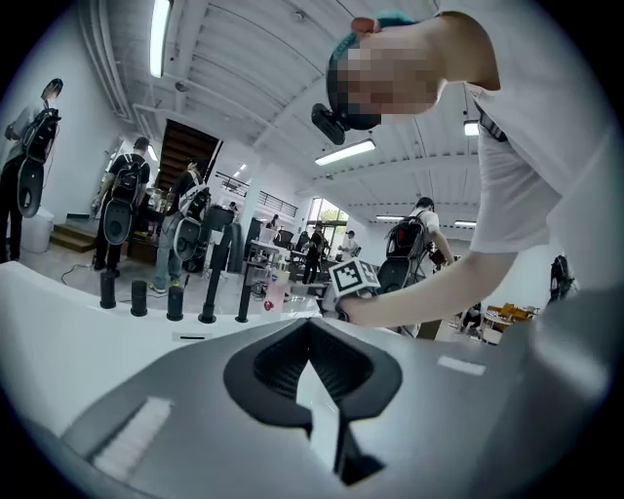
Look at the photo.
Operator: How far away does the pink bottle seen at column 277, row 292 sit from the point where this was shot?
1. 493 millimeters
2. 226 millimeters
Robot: 1. 493 millimeters
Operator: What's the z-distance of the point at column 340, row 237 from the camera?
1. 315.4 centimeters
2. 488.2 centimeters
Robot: 2. 488.2 centimeters
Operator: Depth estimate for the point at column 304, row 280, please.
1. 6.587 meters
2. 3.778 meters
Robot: 2. 3.778 meters
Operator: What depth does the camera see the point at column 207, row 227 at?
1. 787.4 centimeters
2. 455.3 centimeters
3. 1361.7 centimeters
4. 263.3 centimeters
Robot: 4. 263.3 centimeters
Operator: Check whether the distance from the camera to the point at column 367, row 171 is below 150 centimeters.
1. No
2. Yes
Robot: 1. No
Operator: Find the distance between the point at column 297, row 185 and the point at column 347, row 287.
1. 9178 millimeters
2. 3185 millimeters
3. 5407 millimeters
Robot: 3. 5407 millimeters
